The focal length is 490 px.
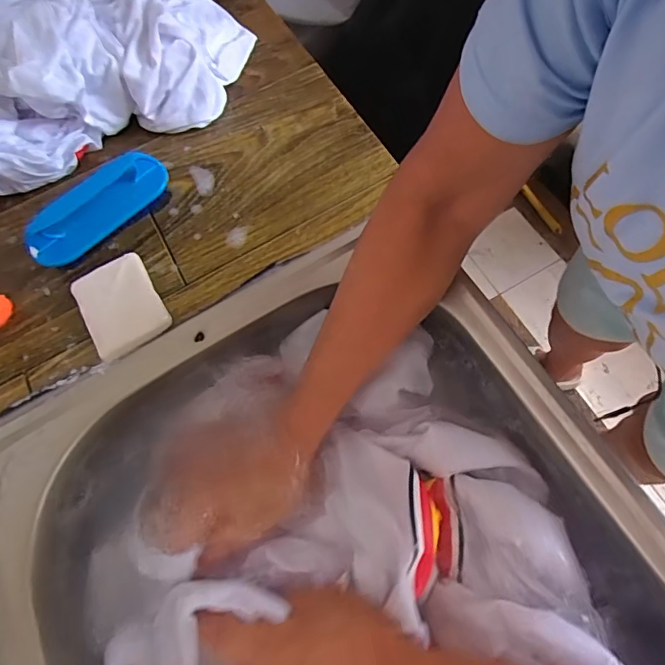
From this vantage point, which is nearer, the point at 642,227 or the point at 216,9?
the point at 642,227

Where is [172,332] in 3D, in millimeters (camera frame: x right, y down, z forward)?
(-126, -4, 408)

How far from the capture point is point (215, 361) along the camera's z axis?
1.385ft

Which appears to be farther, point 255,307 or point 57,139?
point 57,139

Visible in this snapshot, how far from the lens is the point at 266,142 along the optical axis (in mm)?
469

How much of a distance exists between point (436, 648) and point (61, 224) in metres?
0.421

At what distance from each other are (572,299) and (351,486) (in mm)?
437

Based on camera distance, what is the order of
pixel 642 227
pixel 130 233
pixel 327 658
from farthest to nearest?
pixel 130 233
pixel 327 658
pixel 642 227

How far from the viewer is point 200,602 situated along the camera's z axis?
0.358m

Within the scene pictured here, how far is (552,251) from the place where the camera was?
1.265m

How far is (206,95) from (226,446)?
1.096 ft

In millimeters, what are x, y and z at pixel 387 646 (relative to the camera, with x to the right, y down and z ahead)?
(37, 192, 340)

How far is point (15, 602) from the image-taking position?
0.371 meters

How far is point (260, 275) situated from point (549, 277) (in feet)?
3.404

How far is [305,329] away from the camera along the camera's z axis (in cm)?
44.1

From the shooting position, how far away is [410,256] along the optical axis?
1.107ft

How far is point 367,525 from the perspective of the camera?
37.2cm

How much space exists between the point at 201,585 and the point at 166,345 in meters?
0.170

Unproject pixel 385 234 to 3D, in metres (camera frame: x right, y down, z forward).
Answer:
(0.038, -0.071, 0.338)

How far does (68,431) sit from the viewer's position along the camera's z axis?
1.301ft

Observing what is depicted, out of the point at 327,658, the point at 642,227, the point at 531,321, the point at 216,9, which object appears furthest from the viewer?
the point at 531,321

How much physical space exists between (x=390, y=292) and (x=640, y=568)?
0.237 m

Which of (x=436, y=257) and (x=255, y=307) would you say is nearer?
(x=436, y=257)
